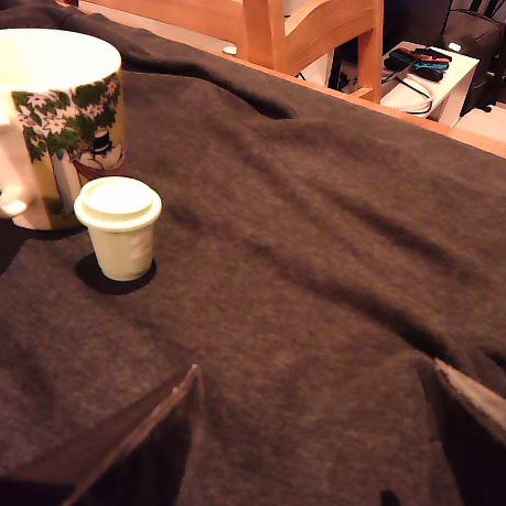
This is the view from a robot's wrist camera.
From the camera's view, to reach the cup located at [119, 208], which way must the mug located at [36, 98] travel horizontally?
Right
Should the mug located at [36, 98] go down or up in the frame in order to reach the cup located at [119, 208]?
Down
